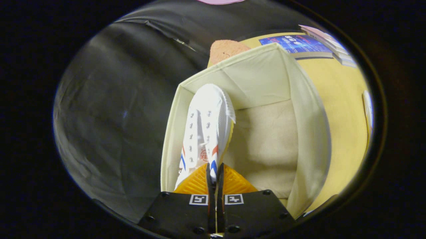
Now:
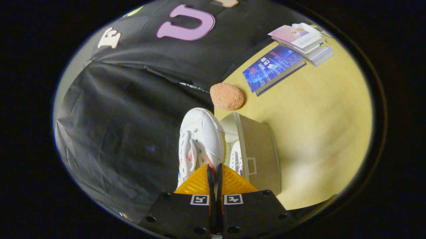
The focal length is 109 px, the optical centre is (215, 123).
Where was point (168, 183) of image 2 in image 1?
[124, 158]
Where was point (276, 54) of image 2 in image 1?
[303, 38]
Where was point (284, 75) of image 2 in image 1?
[313, 56]
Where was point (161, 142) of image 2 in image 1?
[126, 100]
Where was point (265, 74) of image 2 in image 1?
[291, 46]
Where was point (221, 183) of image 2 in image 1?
on the gripper
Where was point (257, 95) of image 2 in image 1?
hidden
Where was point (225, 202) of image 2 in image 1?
on the gripper
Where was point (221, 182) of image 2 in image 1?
on the gripper
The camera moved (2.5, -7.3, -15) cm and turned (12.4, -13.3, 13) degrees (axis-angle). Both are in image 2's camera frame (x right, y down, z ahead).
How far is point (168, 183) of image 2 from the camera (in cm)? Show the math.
Same point in image 1: (124, 158)
Lens distortion: too large to triangulate
Depth by eye ≈ 44.9 cm
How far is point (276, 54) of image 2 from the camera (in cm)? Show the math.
Same point in image 1: (303, 38)
Lens distortion: too large to triangulate
Depth by eye ≈ 30.7 cm
